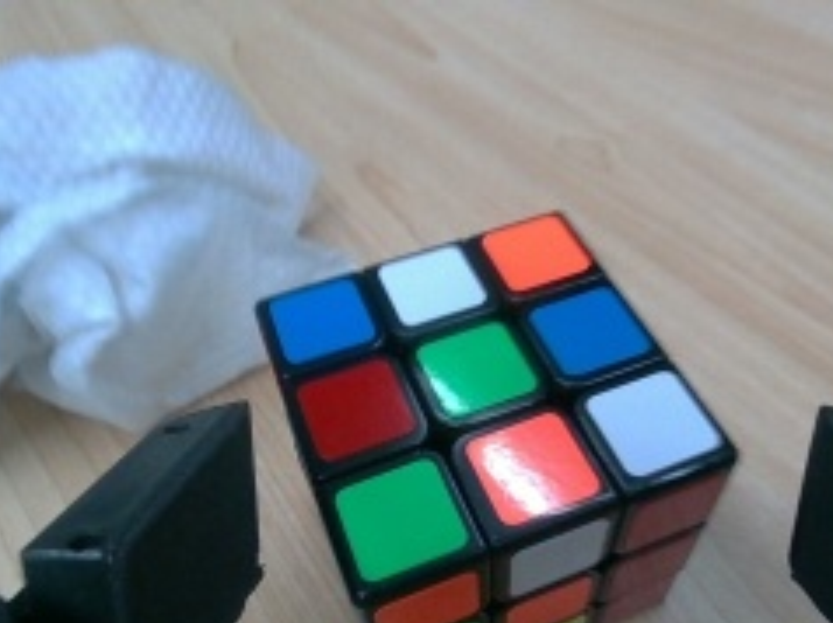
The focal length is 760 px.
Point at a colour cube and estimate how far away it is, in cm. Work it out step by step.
Pixel: (516, 449)
Endpoints: (324, 515), (687, 387)
Apparent size = √((687 − 324)² + (515 − 387)²) = 385 px
Actual size ≈ 4.8 cm
Distance = focal length × actual size ÷ apparent size = 760 × 4.8 ÷ 385 = 9.5 cm
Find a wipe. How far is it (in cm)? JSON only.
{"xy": [92, 166], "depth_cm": 14.2}
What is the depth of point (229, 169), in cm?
16.1
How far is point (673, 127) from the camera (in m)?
0.24
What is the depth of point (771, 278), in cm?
19.8
